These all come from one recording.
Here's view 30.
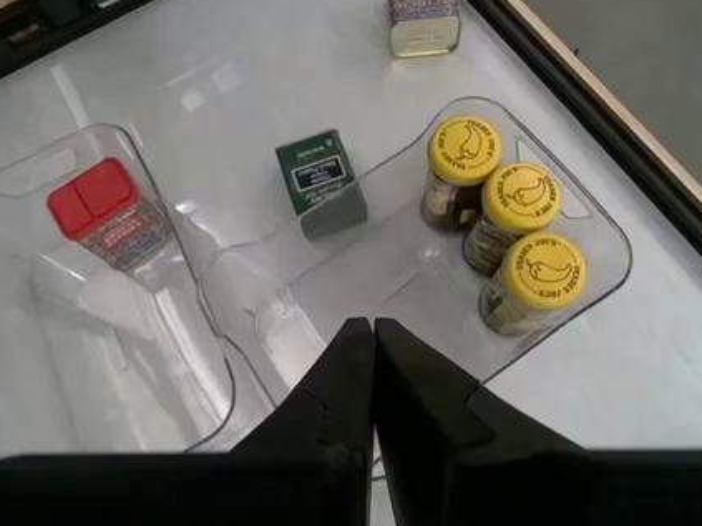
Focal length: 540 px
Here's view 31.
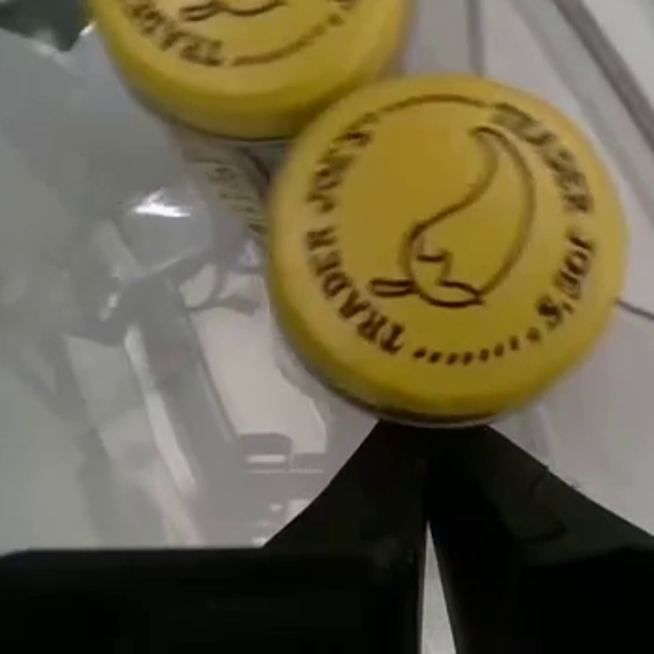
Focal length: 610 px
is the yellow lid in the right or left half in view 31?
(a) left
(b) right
(b) right
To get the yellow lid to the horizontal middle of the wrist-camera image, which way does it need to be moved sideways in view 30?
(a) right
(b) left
(b) left
